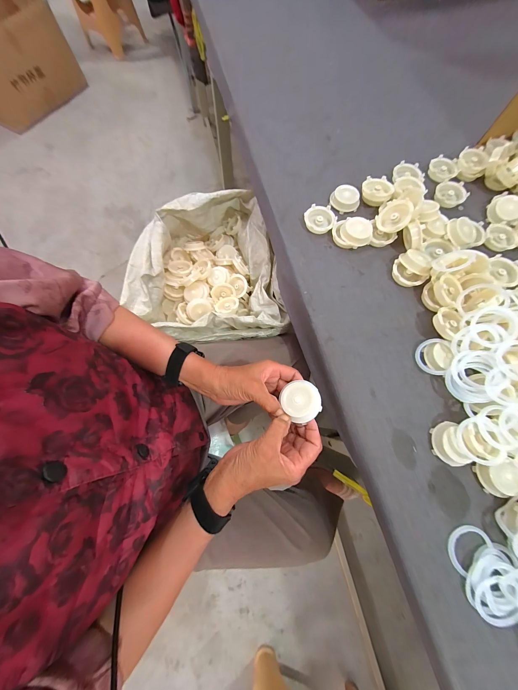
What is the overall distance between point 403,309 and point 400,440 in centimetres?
21.5

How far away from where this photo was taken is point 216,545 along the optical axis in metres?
0.42

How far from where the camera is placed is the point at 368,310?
1.319ft

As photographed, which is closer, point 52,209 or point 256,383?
point 256,383

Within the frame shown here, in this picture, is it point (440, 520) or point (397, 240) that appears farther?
point (397, 240)

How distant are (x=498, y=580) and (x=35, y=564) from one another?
18.82 inches

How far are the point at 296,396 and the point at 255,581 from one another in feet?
3.27

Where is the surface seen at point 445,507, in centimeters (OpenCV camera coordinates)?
(25.8, 22.5, 32.4)

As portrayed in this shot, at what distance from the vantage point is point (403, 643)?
0.81 m

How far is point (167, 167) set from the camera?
137.7cm

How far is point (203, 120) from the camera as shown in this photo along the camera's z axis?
153.8cm

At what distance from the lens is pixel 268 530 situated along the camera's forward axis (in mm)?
437

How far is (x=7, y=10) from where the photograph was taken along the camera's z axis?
1.38m

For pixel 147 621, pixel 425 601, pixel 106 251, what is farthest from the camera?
pixel 106 251

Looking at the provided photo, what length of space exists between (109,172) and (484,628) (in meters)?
2.15

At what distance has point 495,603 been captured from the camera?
0.29 m

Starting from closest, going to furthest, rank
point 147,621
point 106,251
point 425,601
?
point 147,621 < point 425,601 < point 106,251

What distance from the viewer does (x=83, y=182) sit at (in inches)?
56.83

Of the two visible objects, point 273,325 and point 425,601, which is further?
point 273,325

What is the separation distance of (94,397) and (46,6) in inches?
98.47

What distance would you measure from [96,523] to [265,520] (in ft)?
1.12

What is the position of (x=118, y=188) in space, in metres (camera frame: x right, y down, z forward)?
(-0.837, -0.933, 1.400)

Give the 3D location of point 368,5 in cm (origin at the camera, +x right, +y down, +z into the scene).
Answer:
(32.3, -100.5, 69.4)
